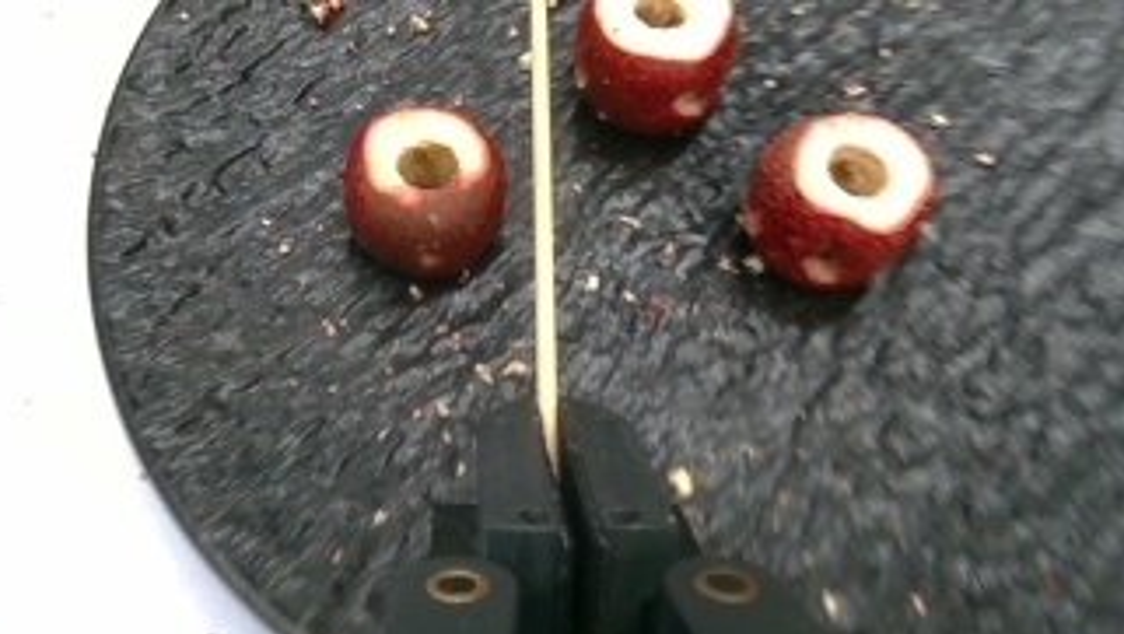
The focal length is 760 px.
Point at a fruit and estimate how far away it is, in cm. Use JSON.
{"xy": [425, 166], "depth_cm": 13.5}
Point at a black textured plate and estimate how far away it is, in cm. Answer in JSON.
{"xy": [936, 432], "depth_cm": 13.1}
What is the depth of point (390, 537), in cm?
12.0
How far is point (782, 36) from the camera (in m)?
0.161
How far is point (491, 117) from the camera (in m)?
0.155
